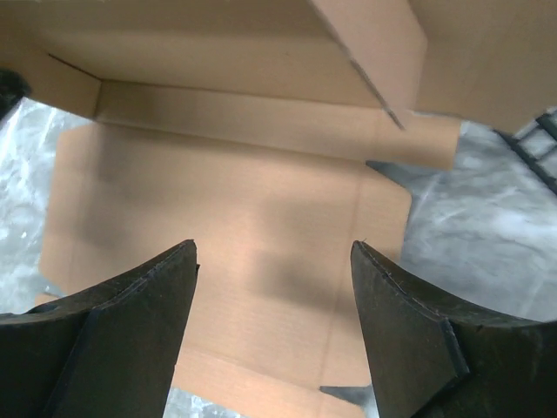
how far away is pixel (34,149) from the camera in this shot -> Around 25.3 centimeters.
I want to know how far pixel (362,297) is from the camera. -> The camera is 12.8 centimeters from pixel (362,297).
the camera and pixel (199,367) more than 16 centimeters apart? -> Yes.
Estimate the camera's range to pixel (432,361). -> Depth: 6.7 centimeters.
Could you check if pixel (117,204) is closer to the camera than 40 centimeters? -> Yes.
